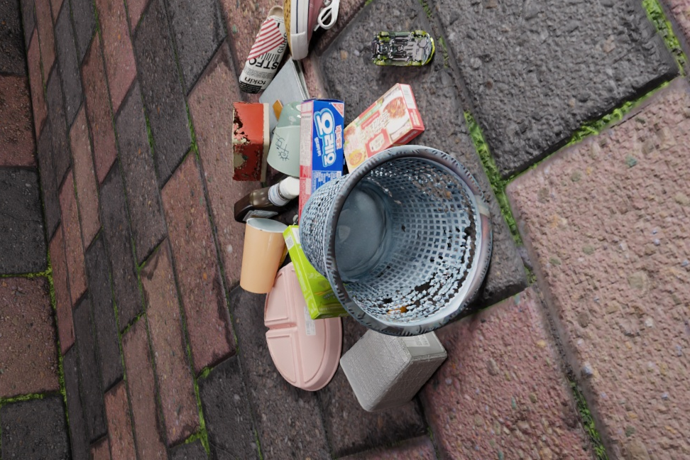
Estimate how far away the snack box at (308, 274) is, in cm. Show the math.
Opposite edges: (285, 229), (335, 317)
True size: about 16.2 cm
Size in the image = sqrt((335 - 285)^2 + (317 - 229)^2) = 101 px
Focal length: about 650 px
Depth = focal length * true size / size in the image = 650 * 16.2 / 101 = 104.3 cm
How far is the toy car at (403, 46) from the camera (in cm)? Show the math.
Opposite edges: (372, 48), (435, 48)
True size: about 8.9 cm
Size in the image = 435 - 372 = 63 px
Depth = focal length * true size / size in the image = 650 * 8.9 / 63 = 91.8 cm
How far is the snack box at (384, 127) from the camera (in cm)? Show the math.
Opposite edges: (343, 152), (420, 114)
True size: about 12.7 cm
Size in the image = sqrt((420 - 343)^2 + (152 - 114)^2) = 86 px
Depth = focal length * true size / size in the image = 650 * 12.7 / 86 = 96.0 cm
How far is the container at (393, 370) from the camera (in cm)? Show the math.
Opposite edges: (340, 358), (446, 358)
True size: about 14.6 cm
Size in the image = 446 - 340 = 106 px
Depth = focal length * true size / size in the image = 650 * 14.6 / 106 = 89.5 cm
